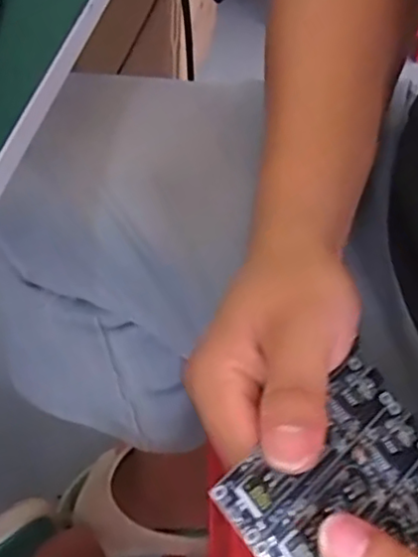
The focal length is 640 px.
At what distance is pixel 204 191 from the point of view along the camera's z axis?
1.446 feet

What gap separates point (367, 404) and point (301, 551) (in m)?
0.067

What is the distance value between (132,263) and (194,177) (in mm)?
73

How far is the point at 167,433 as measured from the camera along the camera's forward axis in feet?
2.042

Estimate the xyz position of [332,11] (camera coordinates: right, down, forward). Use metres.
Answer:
(0.065, -0.141, 0.330)

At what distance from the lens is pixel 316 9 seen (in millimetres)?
335

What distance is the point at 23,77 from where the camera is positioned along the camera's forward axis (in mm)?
304

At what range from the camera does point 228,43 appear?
60.95 inches

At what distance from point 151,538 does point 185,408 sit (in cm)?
20.1

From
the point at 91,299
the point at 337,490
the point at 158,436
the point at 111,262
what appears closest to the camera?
the point at 337,490

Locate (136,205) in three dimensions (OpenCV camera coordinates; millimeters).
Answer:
(-49, -50, 424)

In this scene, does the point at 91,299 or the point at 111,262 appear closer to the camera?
the point at 111,262

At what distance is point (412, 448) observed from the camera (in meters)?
0.287

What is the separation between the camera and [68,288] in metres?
0.467

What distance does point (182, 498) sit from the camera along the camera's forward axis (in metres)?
0.687

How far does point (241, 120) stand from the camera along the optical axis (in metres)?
0.446

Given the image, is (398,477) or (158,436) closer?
(398,477)

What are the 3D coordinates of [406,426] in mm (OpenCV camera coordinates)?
(82, 60, 287)

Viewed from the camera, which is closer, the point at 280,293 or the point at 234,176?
the point at 280,293

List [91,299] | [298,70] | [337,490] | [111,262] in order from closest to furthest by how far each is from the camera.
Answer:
[337,490]
[298,70]
[111,262]
[91,299]

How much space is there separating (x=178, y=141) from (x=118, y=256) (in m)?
0.089

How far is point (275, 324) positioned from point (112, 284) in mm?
183

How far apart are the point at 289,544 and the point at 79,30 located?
263 millimetres
